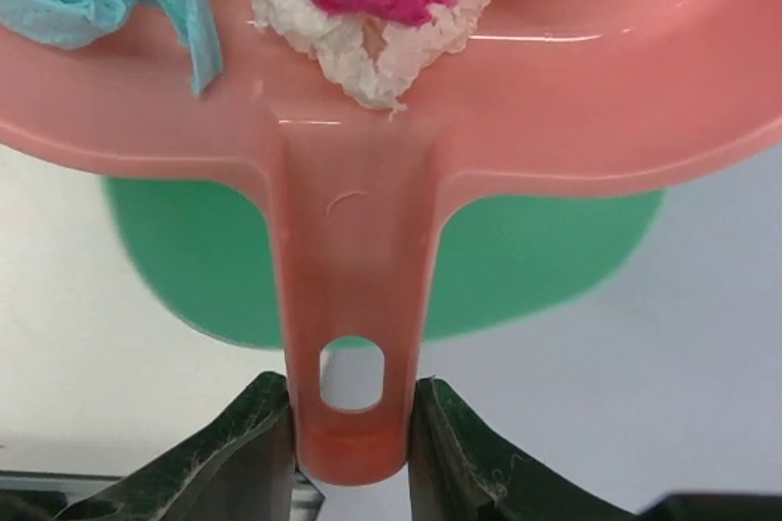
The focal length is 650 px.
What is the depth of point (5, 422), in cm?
42.3
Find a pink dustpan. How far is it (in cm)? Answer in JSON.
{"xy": [620, 85], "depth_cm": 10.4}
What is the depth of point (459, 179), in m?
0.10
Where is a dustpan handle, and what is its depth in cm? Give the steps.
Location: (352, 222)
Edge pixels: (280, 305), (426, 305)
Apparent size = 426 − 280 = 146 px
Real size ≈ 2.6 cm
Depth = focal length × real size / apparent size = 650 × 2.6 / 146 = 11.6 cm
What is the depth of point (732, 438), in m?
0.30
